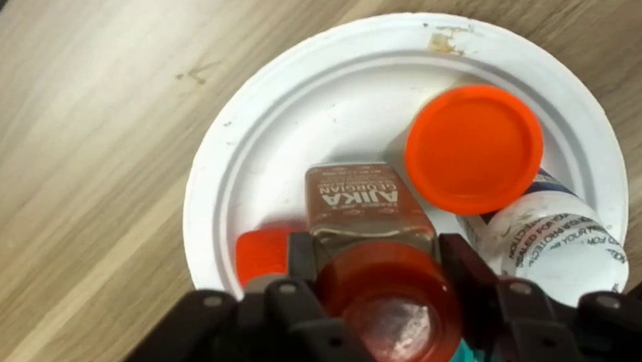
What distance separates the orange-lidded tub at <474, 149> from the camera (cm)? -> 19.5
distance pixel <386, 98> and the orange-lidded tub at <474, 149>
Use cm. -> 6.0
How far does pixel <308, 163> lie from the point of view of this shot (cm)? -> 25.2
